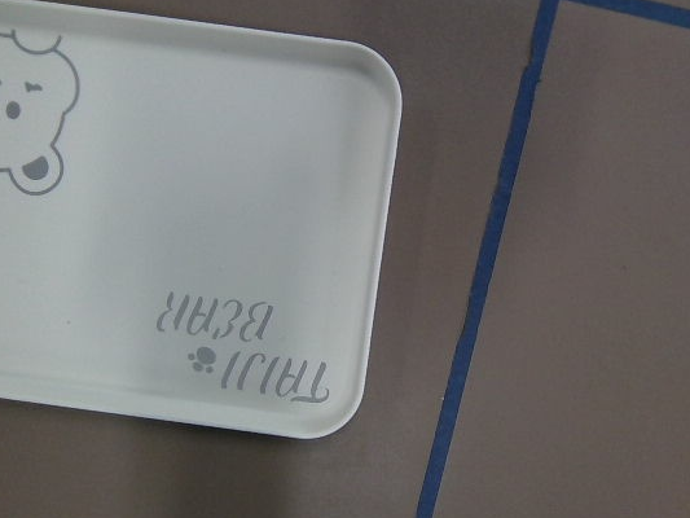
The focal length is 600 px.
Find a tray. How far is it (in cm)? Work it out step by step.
Position in the image: (170, 185)
Endpoints: (126, 413), (177, 21)
Apparent size = sqrt((177 - 126)^2 + (413 - 21)^2) = 395 px
Real size: about 22.6 cm
Depth = focal length * real size / apparent size = 600 * 22.6 / 395 = 34.3 cm
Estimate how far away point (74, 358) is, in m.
0.352
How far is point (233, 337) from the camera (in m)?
0.351
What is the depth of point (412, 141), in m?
0.342
